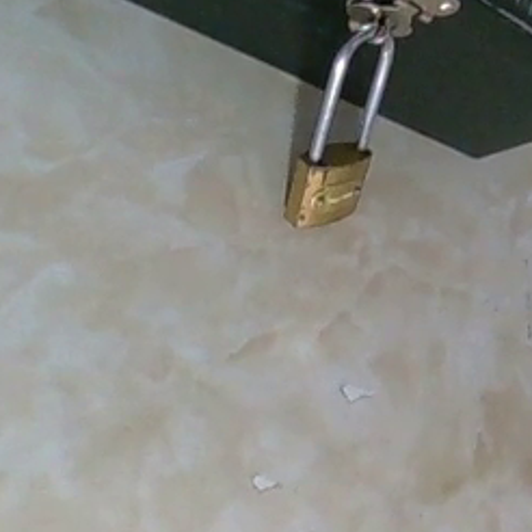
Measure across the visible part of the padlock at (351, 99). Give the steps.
Physical size ≈ 7.3 cm
Edges: (313, 225), (376, 20)
Size in the image = √((376 - 313)² + (225 - 20)²) = 214 px
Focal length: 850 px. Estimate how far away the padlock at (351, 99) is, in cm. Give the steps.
Depth = focal length × physical size / size in the image = 850 × 7.3 / 214 = 29.0 cm
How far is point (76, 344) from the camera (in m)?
0.252
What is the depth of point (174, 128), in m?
0.278
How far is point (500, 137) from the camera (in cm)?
35.4
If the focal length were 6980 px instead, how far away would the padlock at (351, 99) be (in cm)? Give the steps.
Depth = focal length × physical size / size in the image = 6980 × 7.3 / 214 = 238.1 cm
